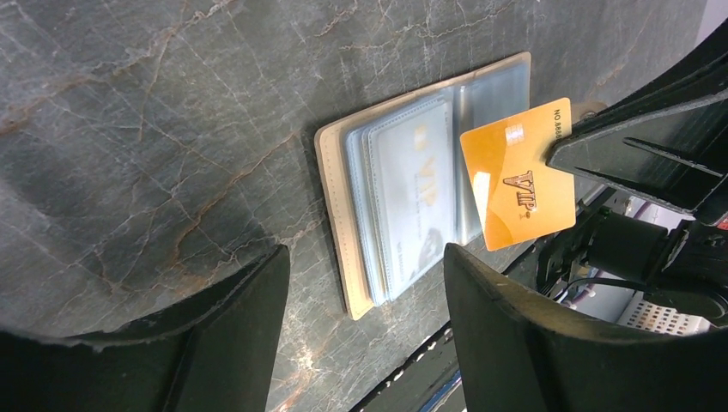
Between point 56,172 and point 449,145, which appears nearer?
point 56,172

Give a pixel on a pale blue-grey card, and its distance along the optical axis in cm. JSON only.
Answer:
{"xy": [412, 202], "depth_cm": 18.6}

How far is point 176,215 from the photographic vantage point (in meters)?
0.124

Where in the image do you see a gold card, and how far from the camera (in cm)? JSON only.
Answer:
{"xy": [518, 184], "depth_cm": 19.8}

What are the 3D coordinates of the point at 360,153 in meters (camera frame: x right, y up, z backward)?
(-0.004, 0.023, -0.155)

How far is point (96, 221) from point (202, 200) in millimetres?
30

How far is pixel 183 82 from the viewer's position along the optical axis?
4.43 inches

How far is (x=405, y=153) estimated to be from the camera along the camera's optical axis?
0.170 meters

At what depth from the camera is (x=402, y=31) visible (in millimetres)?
160

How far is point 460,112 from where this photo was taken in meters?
0.193

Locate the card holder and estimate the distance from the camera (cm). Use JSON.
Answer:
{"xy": [336, 215], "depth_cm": 15.8}

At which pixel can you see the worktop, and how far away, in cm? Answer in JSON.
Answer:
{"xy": [154, 130], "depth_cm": 11.2}

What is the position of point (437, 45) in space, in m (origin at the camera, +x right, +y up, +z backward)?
(0.032, 0.077, -0.176)

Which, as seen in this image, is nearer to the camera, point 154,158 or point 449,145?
point 154,158

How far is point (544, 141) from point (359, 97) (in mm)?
99

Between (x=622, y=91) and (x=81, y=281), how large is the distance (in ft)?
1.412

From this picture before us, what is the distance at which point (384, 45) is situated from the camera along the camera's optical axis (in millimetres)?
156

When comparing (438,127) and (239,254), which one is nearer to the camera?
(239,254)

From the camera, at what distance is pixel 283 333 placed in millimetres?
171

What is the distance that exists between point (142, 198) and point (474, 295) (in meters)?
0.105

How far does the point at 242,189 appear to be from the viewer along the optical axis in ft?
0.447
